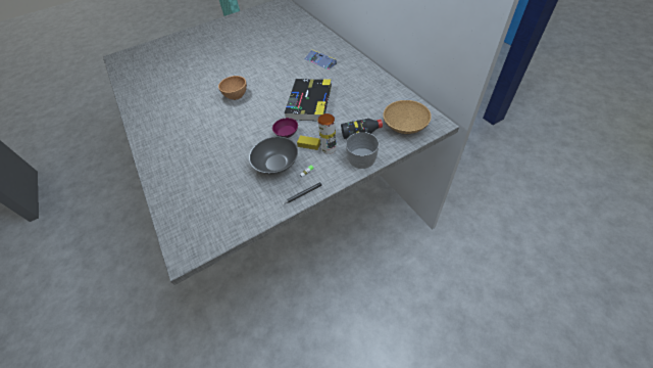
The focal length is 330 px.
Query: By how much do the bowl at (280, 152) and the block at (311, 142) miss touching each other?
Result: 2.5 cm
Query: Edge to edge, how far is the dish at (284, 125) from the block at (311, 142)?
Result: 2.4 cm
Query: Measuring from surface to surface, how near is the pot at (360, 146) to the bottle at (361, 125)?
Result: 3.9 cm
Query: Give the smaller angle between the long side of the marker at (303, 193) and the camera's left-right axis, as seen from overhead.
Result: 31 deg
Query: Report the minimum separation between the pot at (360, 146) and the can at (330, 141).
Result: 4.2 cm
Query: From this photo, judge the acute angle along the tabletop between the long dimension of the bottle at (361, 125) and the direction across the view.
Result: 12 deg
